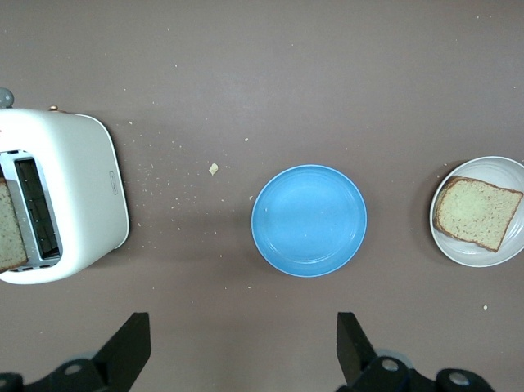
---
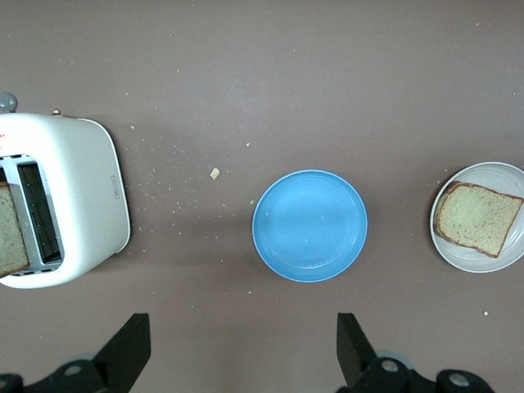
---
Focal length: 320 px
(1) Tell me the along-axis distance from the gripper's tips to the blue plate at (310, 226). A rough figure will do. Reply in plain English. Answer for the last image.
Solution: About 0.40 m, forward only.
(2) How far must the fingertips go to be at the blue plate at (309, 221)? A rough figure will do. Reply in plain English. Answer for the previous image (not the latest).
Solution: 0.41 m in a straight line.
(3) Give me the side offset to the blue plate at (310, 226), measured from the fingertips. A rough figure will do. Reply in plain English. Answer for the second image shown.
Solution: Estimate: 0.09 m right.
